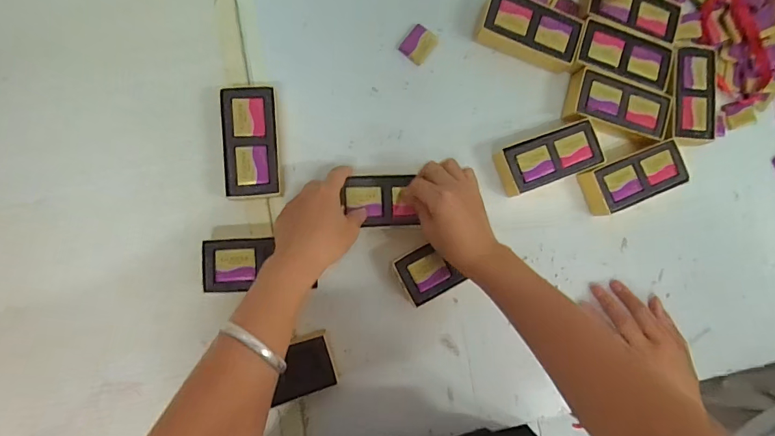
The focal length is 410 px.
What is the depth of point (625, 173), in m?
0.465
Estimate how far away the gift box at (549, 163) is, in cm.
47.0
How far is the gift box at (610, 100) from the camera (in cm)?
48.5
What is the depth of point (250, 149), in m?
0.416
